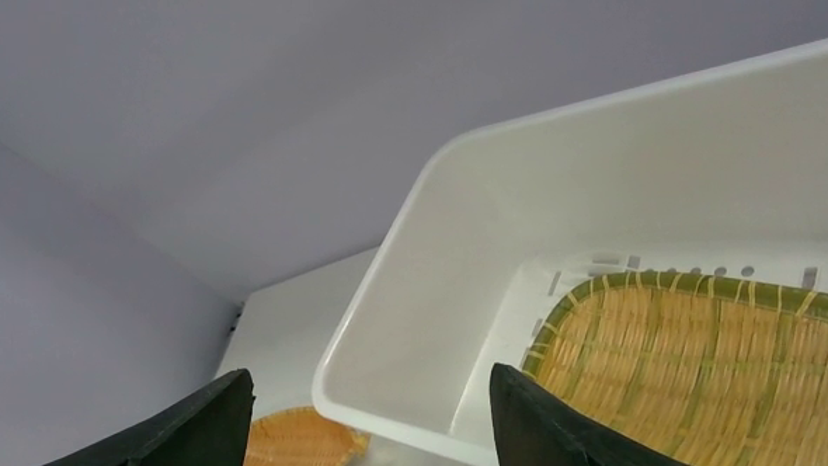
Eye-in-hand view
Is it true that the part of the green-rimmed wicker plate located at (710, 369) is anywhere but the right half of the image?
1. yes
2. no
Answer: 2. no
Where should a robot be, right or left of the green-rimmed wicker plate located at (710, 369), to pull it away from the side edge of the picture it's nearest?
1. right
2. left
Answer: 2. left
